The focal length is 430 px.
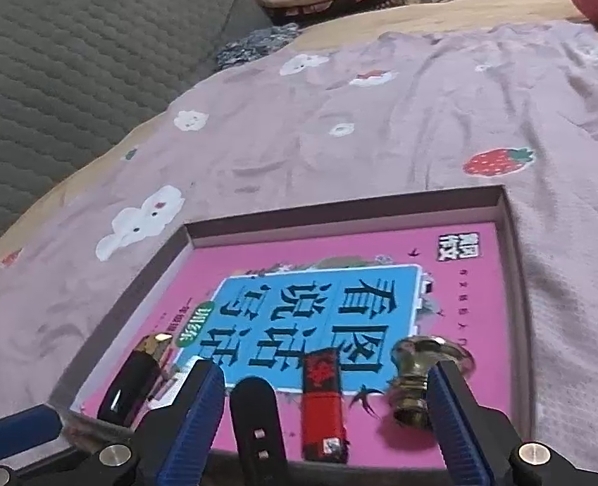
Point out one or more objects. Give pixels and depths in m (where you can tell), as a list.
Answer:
- black lighter (136, 378): 0.272 m
- shallow purple box lid (521, 337)
- brass knob (418, 378)
- red lighter (325, 399): 0.221 m

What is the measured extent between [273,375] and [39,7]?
1.077m

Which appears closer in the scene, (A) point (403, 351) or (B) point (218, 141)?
(A) point (403, 351)

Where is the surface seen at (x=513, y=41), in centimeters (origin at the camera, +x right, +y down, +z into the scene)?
(39.1, -38.1, 67.7)

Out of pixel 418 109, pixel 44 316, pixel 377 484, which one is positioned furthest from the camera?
pixel 418 109

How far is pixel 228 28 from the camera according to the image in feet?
4.924

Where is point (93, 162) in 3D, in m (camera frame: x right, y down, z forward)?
(-0.473, -0.186, 0.909)

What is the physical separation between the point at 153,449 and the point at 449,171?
0.393 meters

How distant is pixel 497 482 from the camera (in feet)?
0.222

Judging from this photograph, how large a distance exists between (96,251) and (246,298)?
27.3 centimetres

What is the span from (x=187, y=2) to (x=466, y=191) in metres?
1.394

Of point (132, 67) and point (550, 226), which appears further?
point (132, 67)

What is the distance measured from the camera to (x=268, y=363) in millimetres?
271

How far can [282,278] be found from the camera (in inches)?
13.54

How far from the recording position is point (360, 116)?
58.8 centimetres

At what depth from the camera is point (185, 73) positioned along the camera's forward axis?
1.276m

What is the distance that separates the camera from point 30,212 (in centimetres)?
75.8

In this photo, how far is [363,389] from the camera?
9.10 inches
